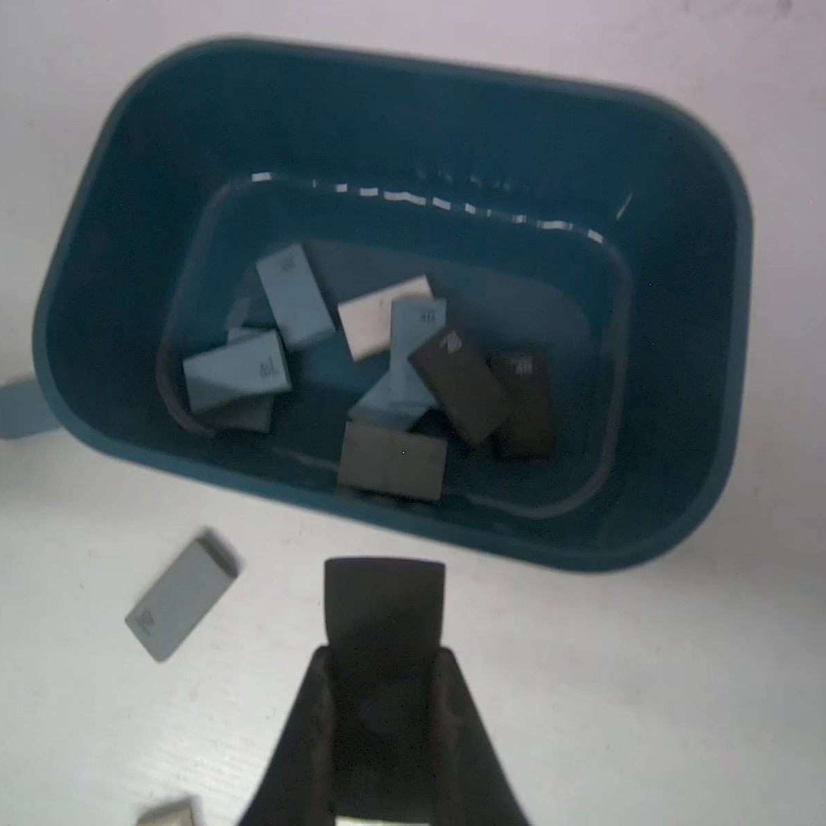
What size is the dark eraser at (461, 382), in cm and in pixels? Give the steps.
Physical size ~ 4.4 cm
Edge pixels: (431, 338), (494, 430)
Size in pixels = sqrt((494 - 431)**2 + (430 - 338)**2) = 112 px
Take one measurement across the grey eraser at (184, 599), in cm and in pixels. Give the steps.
Physical size ~ 2.5 cm
Edge pixels: (159, 578), (203, 615)
Size in pixels = sqrt((203 - 159)**2 + (615 - 578)**2) = 57 px
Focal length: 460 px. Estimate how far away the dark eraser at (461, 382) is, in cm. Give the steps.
Depth = focal length * physical size / size in pixels = 460 * 4.4 / 112 = 18.1 cm
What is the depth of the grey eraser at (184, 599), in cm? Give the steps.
Depth = focal length * physical size / size in pixels = 460 * 2.5 / 57 = 20.2 cm
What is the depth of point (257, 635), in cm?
20.7
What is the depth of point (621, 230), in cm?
21.9
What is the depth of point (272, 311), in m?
0.224
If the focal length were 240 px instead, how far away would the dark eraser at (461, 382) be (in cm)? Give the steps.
Depth = focal length * physical size / size in pixels = 240 * 4.4 / 112 = 9.4 cm
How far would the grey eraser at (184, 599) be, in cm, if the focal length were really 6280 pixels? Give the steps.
Depth = focal length * physical size / size in pixels = 6280 * 2.5 / 57 = 275.4 cm
